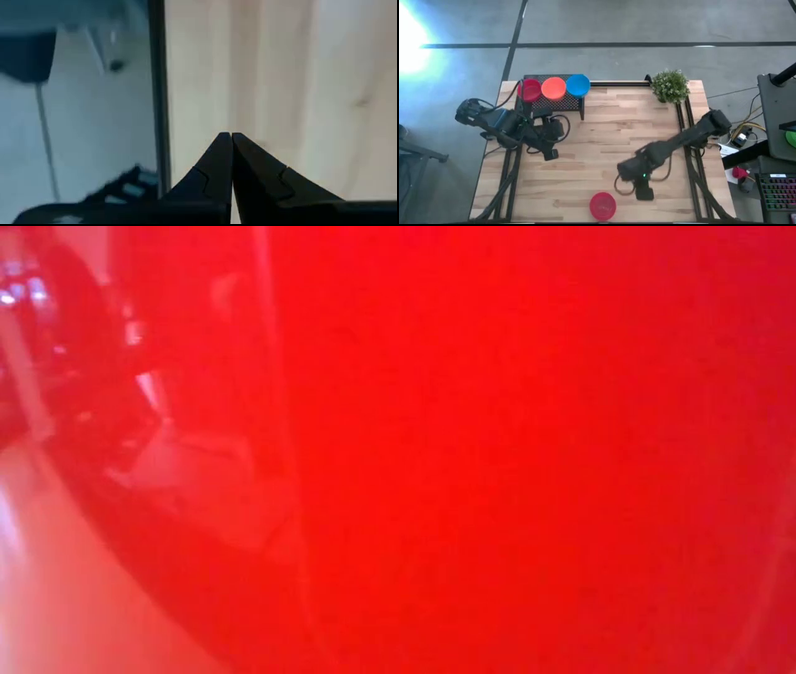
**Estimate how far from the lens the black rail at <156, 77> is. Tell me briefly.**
29.7 centimetres, roughly.

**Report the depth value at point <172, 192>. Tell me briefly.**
Roughly 6.4 centimetres.

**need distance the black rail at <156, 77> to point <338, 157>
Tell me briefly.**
roughly 19.3 centimetres

